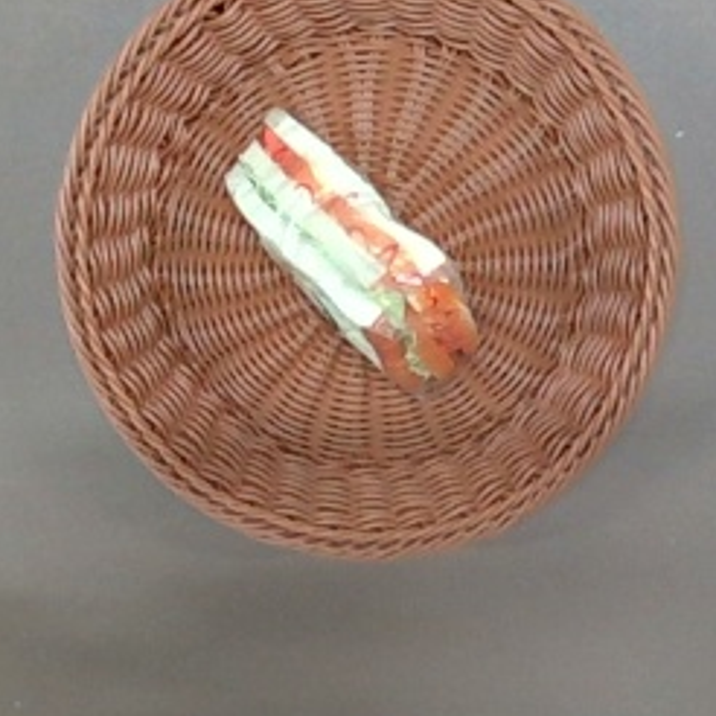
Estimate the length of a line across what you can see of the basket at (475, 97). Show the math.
Actual size ≈ 28.9 cm
Edge pixels: (64, 176), (667, 306)
Apparent size = √((667 - 64)² + (306 - 176)²) = 617 px
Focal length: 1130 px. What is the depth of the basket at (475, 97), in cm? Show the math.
Depth = focal length · actual size / apparent size = 1130 · 28.9 / 617 = 52.9 cm
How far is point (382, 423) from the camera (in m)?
0.59
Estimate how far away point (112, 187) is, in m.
0.54
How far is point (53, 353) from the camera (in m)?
0.60
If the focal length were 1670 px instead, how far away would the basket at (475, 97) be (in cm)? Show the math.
Depth = focal length · actual size / apparent size = 1670 · 28.9 / 617 = 78.2 cm
